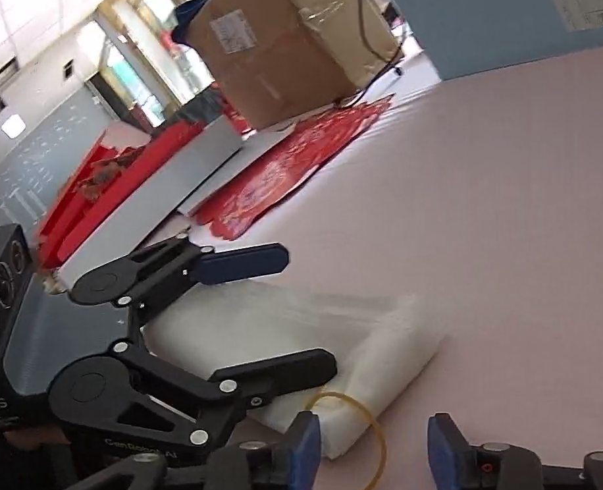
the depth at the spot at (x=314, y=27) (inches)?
27.4
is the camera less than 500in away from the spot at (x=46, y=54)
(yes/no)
Yes
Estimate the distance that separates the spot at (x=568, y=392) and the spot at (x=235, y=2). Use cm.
81.6
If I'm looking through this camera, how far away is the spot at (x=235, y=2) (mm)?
774
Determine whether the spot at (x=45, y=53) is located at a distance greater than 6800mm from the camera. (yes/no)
No
